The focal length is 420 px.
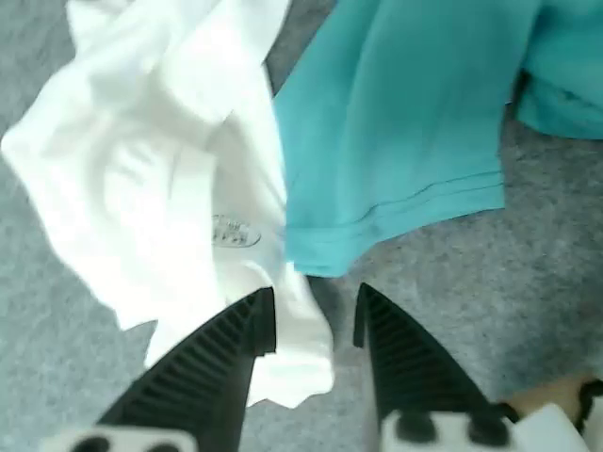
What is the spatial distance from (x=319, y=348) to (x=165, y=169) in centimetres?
12.3

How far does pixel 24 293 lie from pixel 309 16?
0.819 ft

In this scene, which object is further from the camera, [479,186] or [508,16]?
[479,186]

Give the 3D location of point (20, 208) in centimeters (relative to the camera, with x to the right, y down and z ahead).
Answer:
(-17.6, -1.1, 26.9)

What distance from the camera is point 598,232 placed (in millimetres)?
217

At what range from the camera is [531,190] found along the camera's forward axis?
0.715 feet

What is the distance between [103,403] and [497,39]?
12.74 inches

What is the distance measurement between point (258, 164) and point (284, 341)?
0.314ft

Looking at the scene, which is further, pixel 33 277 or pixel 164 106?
pixel 33 277

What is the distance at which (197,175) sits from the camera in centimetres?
19.4

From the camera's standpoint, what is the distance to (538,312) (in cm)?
22.9

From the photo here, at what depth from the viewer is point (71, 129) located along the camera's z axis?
17.4 cm

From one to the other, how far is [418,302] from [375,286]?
0.083ft

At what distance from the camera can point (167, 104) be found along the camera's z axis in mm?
220

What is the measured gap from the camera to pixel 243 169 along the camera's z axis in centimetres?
23.3

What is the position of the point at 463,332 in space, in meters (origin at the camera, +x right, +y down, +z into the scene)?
(0.090, 0.059, 0.236)

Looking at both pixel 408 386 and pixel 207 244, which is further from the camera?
pixel 207 244

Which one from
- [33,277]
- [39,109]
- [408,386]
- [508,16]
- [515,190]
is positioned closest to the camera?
[408,386]

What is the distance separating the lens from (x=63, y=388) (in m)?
0.30

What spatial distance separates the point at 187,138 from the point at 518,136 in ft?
0.56

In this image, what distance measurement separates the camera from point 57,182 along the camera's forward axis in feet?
0.59

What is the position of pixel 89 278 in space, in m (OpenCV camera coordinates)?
(-0.104, 0.026, 0.211)

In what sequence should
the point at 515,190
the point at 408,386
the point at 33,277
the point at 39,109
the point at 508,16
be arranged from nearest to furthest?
the point at 408,386 < the point at 39,109 < the point at 508,16 < the point at 515,190 < the point at 33,277
